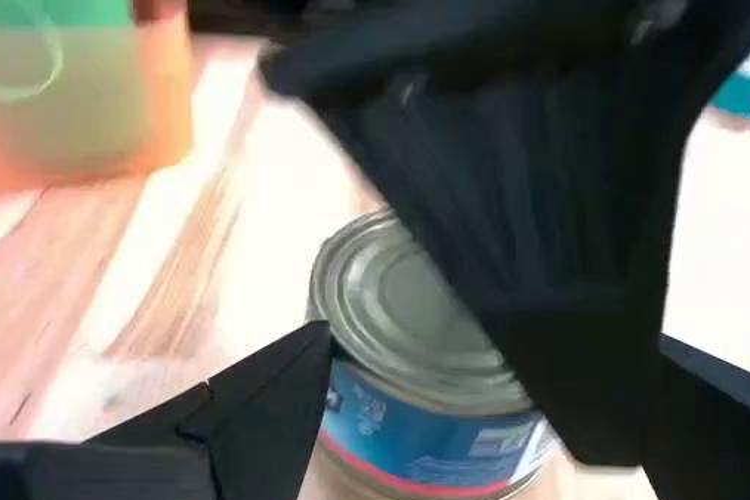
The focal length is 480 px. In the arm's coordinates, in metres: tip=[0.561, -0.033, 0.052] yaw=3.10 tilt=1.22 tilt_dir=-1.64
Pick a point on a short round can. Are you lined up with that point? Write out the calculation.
Short round can: pixel (422, 372)
Spot straight below the gripper: (479, 344)
Offset right in the image ~ -0.013 m
Offset up in the image ~ -0.010 m
Image right, in the arm's axes = (cos(yaw), sin(yaw)) = (cos(3.10), sin(3.10)) = (-0.999, 0.042)
Image up, in the arm's axes = (-sin(yaw), cos(yaw)) = (-0.042, -0.999)
Move = offset right * image right + offset up * image up = -0.013 * (-0.999, 0.042) + (-0.010) * (-0.042, -0.999) = (0.013, 0.009) m
Target = tip + move = (0.561, -0.033) + (0.013, 0.009) = (0.574, -0.024) m
Distance to move = sqrt(0.013**2 + 0.009**2) = 0.016 m
Lined up (within 0.02 m)? 0.016 < 0.02, so yes
